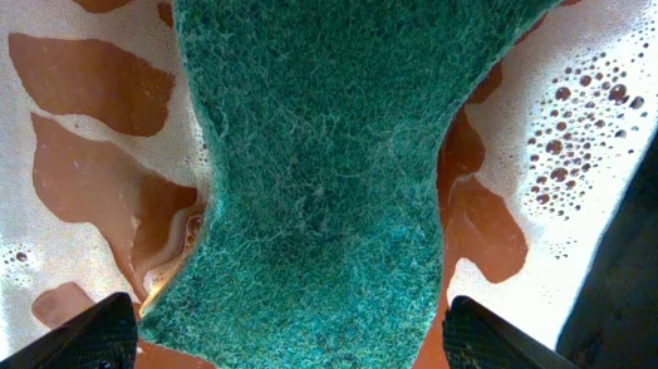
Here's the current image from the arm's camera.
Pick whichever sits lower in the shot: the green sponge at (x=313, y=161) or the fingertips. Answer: The fingertips.
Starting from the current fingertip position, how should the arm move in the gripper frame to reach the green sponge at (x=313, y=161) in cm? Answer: Right by 0.5 cm, up by 3.8 cm and forward by 0.4 cm.
